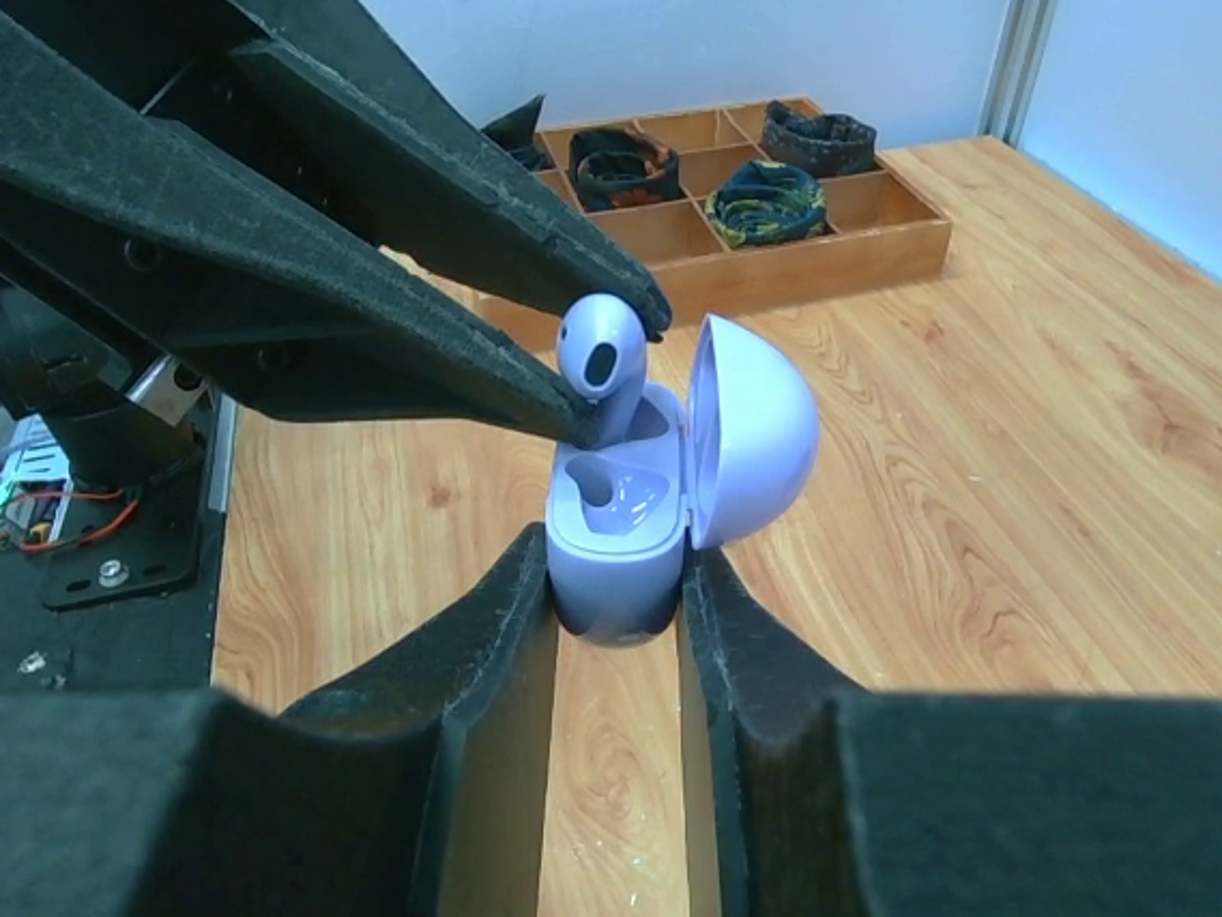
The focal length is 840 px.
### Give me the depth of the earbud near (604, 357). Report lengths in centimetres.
Close to 11.9 cm.

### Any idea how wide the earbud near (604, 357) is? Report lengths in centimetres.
1.2 cm or so.

